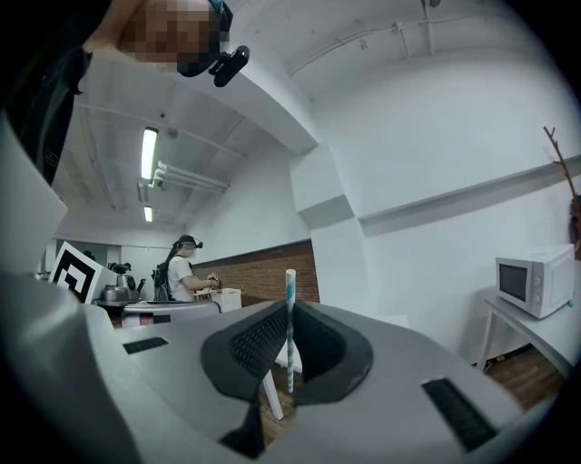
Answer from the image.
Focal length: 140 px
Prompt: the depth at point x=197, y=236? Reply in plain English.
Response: Around 3.485 m.

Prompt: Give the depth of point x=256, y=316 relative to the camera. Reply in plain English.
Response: Around 0.076 m.

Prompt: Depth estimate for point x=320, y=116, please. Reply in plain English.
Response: It's roughly 1.256 m from the lens.

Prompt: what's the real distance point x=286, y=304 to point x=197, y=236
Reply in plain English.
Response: 4.347 m or so.

